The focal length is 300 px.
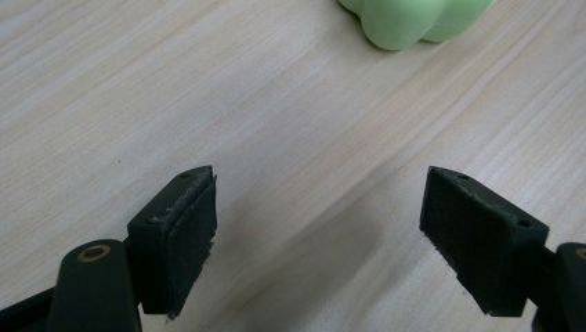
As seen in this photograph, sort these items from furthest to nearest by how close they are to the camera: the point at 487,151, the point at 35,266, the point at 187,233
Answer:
the point at 487,151 → the point at 35,266 → the point at 187,233

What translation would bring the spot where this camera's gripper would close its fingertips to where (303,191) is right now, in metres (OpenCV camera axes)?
(-0.006, 0.004, 0.009)

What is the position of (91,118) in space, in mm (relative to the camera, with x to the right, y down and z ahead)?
(-83, -19, 123)

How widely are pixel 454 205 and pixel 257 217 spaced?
0.227 ft

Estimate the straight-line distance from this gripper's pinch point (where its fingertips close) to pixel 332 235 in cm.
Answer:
2.3

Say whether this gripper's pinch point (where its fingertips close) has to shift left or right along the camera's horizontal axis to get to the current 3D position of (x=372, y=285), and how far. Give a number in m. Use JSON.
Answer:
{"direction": "right", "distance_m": 0.021}

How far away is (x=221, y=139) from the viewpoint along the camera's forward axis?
12.4 centimetres

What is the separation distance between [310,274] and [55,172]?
0.354 feet

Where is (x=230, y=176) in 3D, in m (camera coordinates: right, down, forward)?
(-0.025, 0.004, 0.121)

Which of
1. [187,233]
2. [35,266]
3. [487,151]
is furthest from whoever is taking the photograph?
[487,151]

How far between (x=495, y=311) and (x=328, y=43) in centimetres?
11.7

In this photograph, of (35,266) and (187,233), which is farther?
(35,266)

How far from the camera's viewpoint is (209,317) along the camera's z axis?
110 millimetres

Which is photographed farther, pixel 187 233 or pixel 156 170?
pixel 156 170

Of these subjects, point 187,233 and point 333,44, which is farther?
point 333,44

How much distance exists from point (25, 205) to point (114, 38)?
0.254 ft

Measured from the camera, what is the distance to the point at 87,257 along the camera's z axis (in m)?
0.06

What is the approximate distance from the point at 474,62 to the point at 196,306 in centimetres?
16.0

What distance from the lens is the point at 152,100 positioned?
12.6 cm

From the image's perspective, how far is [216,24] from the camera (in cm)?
13.6

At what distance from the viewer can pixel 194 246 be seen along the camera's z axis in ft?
0.25

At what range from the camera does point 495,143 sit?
132 mm

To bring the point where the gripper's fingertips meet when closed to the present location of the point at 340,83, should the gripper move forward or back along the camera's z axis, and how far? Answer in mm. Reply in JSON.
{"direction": "forward", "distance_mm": 21}

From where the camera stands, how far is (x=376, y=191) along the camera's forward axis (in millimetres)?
124

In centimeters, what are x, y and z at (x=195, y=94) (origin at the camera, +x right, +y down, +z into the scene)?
(-4.1, -3.0, 12.8)

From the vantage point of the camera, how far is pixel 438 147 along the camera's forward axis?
13.0 centimetres

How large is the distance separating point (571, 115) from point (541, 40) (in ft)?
0.13
